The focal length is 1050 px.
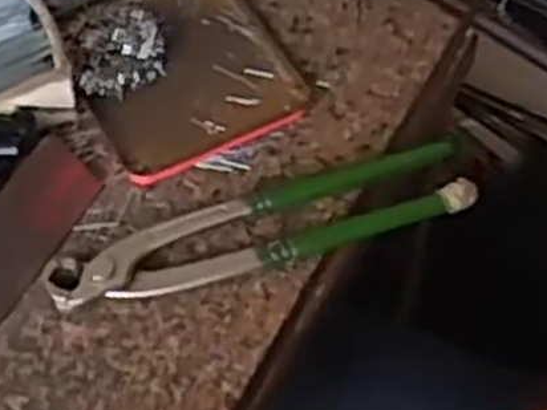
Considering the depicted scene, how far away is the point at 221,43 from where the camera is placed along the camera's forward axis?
1.826ft

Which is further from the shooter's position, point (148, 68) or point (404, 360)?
point (404, 360)

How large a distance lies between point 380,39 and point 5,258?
226mm

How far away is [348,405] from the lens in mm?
604

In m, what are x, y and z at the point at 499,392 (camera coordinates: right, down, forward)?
(0.136, 0.112, 0.629)

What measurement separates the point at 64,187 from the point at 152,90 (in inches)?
3.02

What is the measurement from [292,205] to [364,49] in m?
0.109

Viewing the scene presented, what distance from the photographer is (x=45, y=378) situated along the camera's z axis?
0.456 m

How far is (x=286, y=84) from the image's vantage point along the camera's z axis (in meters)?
0.542

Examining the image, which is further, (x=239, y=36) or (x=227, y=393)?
(x=239, y=36)

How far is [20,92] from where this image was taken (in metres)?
0.498

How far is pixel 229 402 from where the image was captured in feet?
1.477

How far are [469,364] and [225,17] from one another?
0.260m

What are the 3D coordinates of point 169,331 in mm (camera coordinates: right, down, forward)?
(-47, 56, 468)

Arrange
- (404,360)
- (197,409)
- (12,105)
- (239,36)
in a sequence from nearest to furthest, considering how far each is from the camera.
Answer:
(197,409) < (12,105) < (239,36) < (404,360)

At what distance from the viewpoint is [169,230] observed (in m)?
0.484

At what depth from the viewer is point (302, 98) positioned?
539 millimetres

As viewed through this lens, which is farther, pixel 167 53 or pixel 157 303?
pixel 167 53

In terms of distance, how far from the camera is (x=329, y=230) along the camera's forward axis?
48.5 cm

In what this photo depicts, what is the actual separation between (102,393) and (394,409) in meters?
0.218

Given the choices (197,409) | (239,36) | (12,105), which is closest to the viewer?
(197,409)

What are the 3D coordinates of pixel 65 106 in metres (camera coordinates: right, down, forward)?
(-0.103, -0.048, 0.519)

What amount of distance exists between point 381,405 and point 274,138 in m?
0.182
